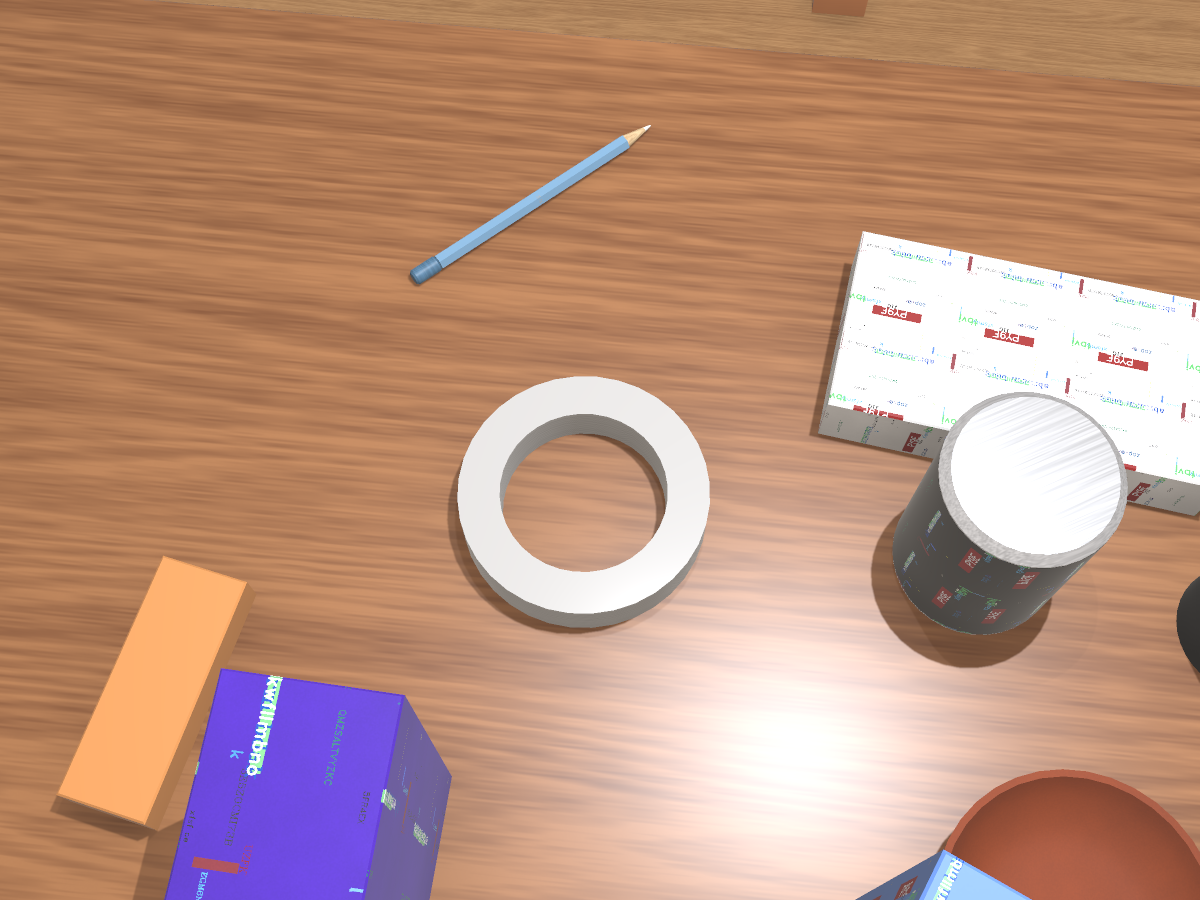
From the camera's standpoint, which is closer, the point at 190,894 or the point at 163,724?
the point at 190,894

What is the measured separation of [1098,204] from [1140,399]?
0.129 meters

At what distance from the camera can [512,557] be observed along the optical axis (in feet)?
2.169

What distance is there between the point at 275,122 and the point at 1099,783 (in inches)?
20.10

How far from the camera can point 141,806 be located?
624mm

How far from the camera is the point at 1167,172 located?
0.761 meters

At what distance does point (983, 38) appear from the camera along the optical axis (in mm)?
1909

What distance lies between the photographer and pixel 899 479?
700 mm

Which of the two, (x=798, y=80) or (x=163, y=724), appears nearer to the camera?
(x=163, y=724)

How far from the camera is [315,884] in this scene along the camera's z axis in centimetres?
47.3

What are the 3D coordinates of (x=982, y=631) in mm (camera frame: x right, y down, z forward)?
(170, 81, 662)

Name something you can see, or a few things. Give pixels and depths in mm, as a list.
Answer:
- pencil (524,207): 746 mm

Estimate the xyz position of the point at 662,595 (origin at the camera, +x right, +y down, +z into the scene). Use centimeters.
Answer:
(2.8, 6.5, 67.0)

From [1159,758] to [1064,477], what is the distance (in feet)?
0.509

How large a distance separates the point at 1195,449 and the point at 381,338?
0.382 m

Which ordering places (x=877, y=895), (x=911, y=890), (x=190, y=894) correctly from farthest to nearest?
1. (x=190, y=894)
2. (x=877, y=895)
3. (x=911, y=890)

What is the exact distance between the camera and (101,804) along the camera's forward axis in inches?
24.60

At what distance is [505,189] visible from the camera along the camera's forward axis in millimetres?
758
